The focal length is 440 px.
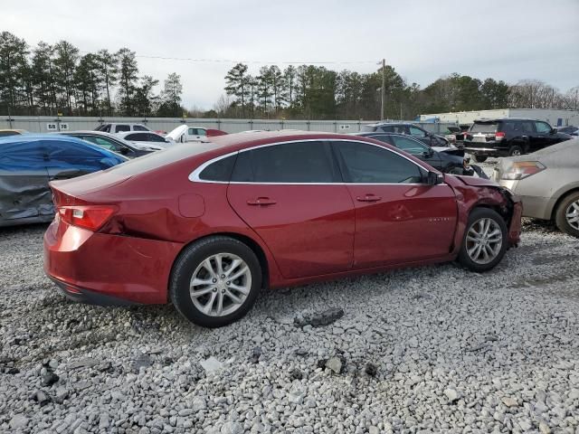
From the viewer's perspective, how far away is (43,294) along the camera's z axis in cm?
399

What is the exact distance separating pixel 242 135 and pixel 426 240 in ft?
6.56

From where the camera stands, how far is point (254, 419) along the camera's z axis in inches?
94.0

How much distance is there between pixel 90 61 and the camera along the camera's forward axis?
53031mm

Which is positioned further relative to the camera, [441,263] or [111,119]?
[111,119]

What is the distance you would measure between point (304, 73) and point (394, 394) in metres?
70.0

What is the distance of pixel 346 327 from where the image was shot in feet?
11.2

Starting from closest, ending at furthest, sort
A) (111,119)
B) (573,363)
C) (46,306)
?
(573,363) < (46,306) < (111,119)

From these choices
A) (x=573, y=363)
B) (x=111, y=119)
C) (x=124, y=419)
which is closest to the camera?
(x=124, y=419)

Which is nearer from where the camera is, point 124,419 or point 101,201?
point 124,419

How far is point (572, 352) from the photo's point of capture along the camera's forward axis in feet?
9.94

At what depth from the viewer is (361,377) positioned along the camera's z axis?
278 cm

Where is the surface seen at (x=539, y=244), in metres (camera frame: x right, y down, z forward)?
(3.29, 0.36, 5.73)

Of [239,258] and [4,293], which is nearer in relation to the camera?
[239,258]

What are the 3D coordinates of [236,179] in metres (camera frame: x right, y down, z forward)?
(-0.41, -0.29, 3.38)

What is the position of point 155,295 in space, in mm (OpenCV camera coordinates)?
(-968, 564, 3137)

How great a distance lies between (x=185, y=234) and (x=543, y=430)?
2.45 metres

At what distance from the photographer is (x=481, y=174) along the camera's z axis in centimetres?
863

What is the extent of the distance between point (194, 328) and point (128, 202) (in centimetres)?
111

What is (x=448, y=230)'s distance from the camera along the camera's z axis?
431 centimetres

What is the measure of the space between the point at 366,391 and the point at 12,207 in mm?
5761

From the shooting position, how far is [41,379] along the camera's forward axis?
8.95ft

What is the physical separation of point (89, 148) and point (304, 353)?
5459 millimetres
